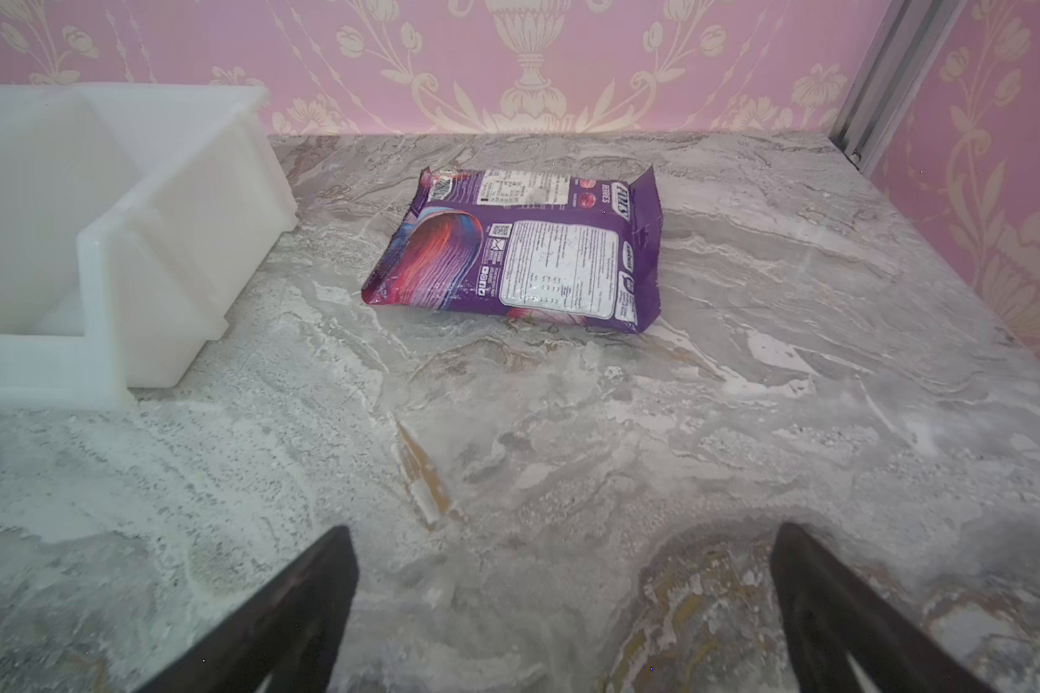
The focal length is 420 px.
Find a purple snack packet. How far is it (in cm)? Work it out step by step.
Location: (508, 242)
Opposite edges: (389, 242), (658, 250)
Apparent span = sqrt((658 - 389)**2 + (250 - 242)**2) = 269 px
Real span ~ 15.7 cm
Depth = focal length * real span / apparent span = 420 * 15.7 / 269 = 24.5 cm
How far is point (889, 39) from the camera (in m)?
0.370
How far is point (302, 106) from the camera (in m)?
0.411
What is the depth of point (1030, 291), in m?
0.285
